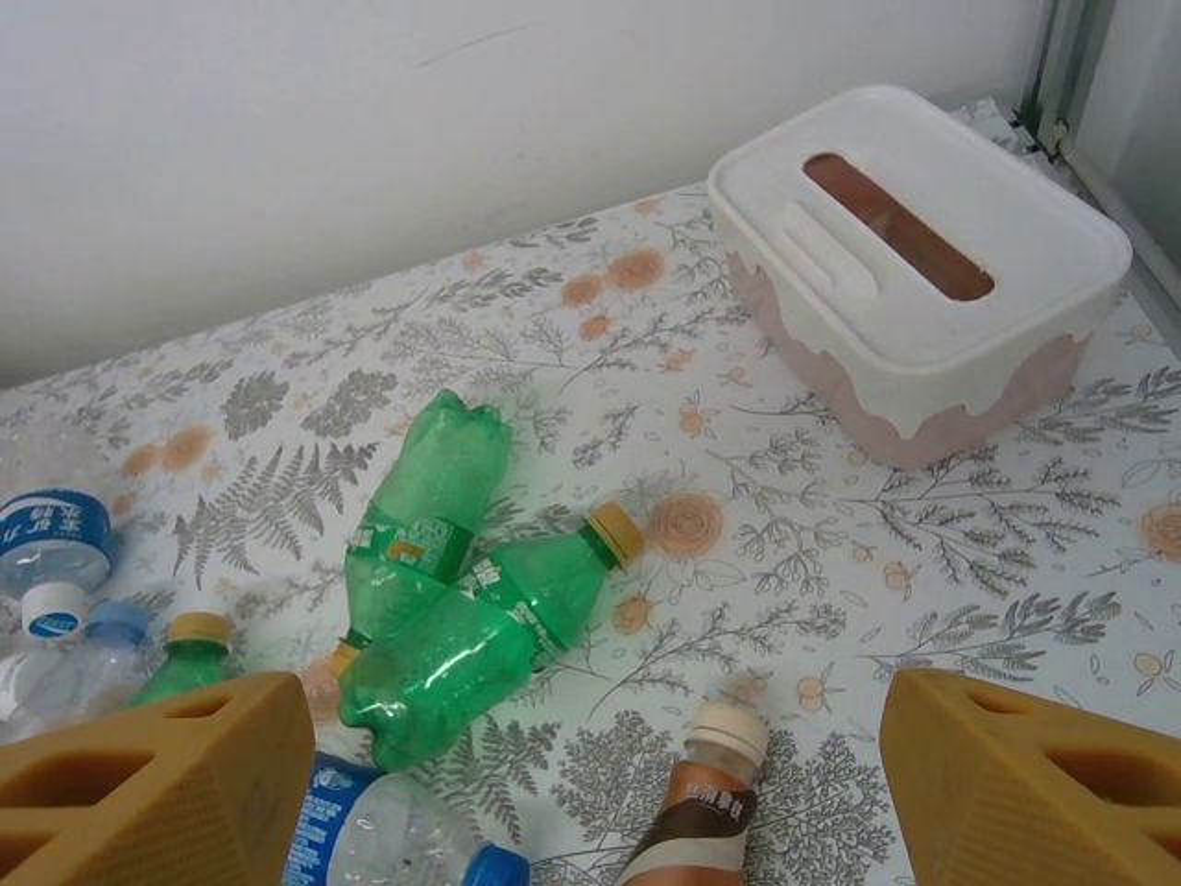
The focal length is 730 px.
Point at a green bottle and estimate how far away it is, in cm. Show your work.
Location: (419, 683)
Opposite edges: (370, 728), (628, 517)
Apparent size = √((628 − 370)² + (728 − 517)²) = 333 px
Actual size ≈ 15.1 cm
Depth = focal length × actual size ÷ apparent size = 730 × 15.1 ÷ 333 = 33.1 cm
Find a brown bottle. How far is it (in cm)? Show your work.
Location: (694, 844)
Opposite edges: (667, 790), (749, 829)
Apparent size = √((749 − 667)² + (829 − 790)²) = 91 px
Actual size ≈ 3.4 cm
Depth = focal length × actual size ÷ apparent size = 730 × 3.4 ÷ 91 = 27.3 cm
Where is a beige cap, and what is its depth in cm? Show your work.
Location: (724, 724)
Opposite edges: (697, 715), (766, 743)
Apparent size = √((766 − 697)² + (743 − 715)²) = 74 px
Actual size ≈ 3.0 cm
Depth = focal length × actual size ÷ apparent size = 730 × 3.0 ÷ 74 = 29.6 cm
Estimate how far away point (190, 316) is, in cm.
66.9
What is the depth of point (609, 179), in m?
0.592
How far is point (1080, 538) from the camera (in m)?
0.329
